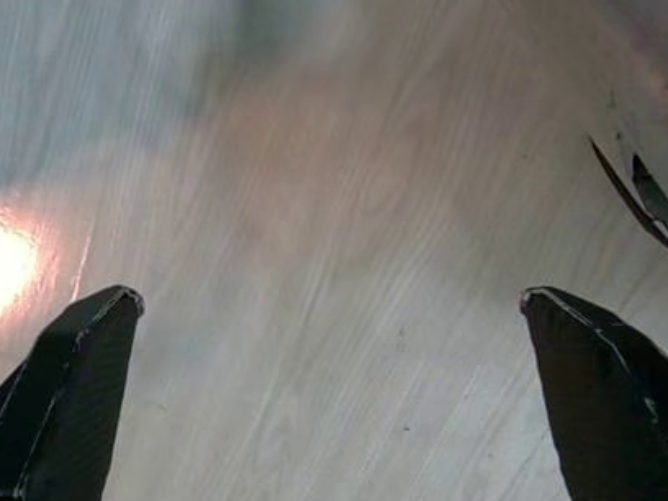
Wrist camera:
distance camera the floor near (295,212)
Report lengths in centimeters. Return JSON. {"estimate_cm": 48.0}
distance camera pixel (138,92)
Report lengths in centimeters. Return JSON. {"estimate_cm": 47.0}
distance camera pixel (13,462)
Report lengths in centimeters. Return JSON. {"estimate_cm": 6.9}
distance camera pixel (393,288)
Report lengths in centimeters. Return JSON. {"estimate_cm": 48.5}
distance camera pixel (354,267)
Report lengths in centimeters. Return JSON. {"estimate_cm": 48.6}
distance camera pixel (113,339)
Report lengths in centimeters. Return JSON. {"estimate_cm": 9.9}
